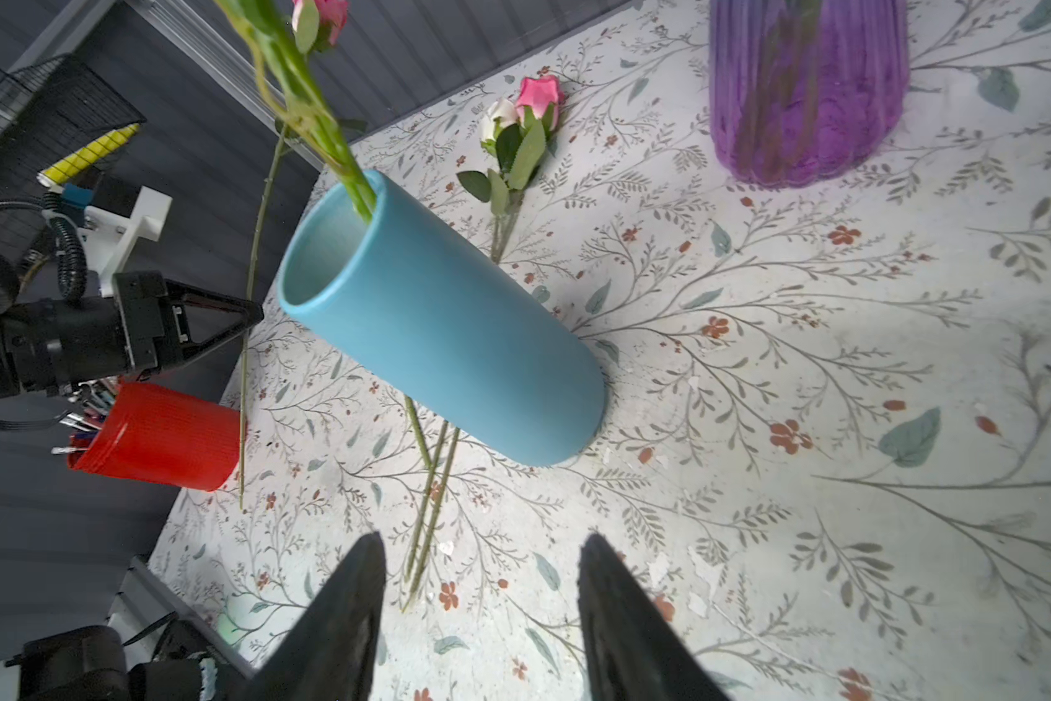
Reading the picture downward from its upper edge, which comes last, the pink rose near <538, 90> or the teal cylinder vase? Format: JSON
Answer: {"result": "the teal cylinder vase"}
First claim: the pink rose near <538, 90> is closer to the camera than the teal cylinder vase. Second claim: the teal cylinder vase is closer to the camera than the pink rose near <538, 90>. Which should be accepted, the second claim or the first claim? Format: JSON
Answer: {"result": "the second claim"}
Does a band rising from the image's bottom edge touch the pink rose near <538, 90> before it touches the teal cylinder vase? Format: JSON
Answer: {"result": "no"}
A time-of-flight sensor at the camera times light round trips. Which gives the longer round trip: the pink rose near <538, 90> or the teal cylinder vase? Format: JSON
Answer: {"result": "the pink rose"}
